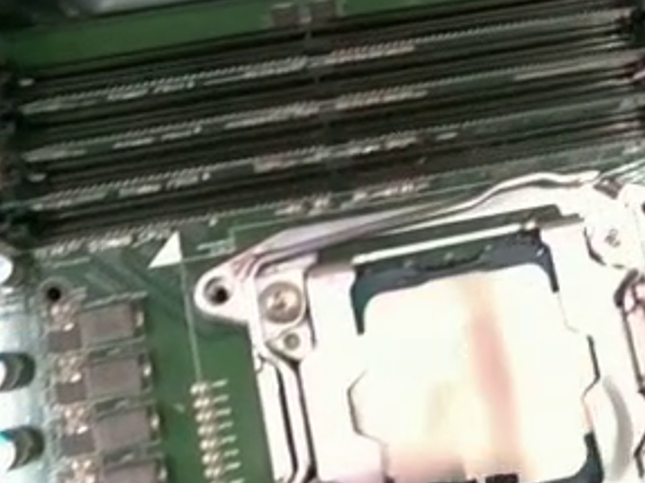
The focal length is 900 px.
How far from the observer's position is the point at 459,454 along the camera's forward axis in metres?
0.176

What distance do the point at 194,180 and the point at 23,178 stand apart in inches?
1.29

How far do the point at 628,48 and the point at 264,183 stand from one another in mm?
85

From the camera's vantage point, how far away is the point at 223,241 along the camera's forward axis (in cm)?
18.9

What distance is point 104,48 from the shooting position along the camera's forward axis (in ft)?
0.633

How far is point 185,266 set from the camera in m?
0.188

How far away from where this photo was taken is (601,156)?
189 millimetres

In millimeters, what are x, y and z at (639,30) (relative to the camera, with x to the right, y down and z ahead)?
(69, -46, 186)

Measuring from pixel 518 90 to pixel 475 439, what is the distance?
0.073 metres

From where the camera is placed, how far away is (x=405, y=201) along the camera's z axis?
0.187 m

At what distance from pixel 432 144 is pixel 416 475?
6.7 cm

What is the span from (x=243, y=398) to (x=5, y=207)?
0.194 feet

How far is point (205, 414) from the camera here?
0.184 m

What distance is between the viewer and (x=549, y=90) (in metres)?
0.189

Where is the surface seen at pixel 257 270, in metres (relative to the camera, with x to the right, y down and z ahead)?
(-0.013, 0.006, 0.185)

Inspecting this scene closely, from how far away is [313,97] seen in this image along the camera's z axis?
0.190 m

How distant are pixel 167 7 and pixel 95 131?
0.031 metres

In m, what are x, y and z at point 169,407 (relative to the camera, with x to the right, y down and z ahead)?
(-0.030, 0.033, 0.185)
